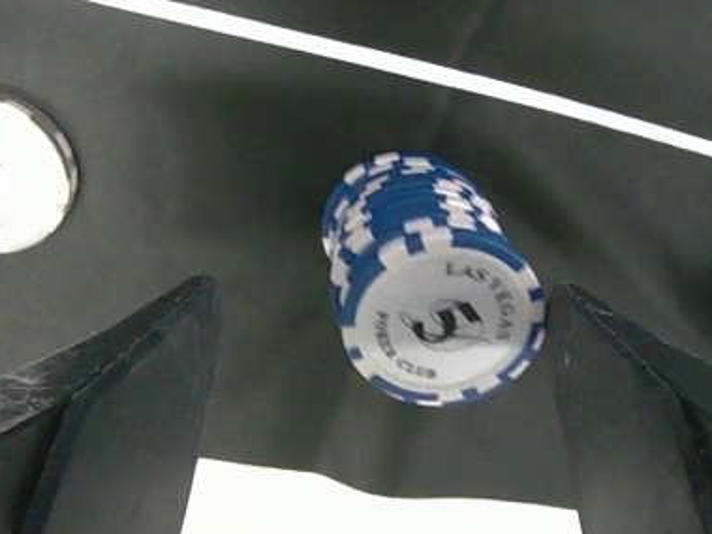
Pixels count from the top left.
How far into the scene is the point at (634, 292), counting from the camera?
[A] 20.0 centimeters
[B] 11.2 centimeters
[A]
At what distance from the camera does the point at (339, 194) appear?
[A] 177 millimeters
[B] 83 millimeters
[A]
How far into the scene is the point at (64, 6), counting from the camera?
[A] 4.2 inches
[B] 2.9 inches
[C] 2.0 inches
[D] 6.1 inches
[D]
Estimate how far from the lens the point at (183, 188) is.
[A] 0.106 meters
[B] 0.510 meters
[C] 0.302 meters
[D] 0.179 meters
[D]
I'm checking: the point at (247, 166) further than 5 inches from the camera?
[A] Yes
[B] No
[A]
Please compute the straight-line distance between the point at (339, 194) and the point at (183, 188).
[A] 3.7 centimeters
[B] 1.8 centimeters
[A]
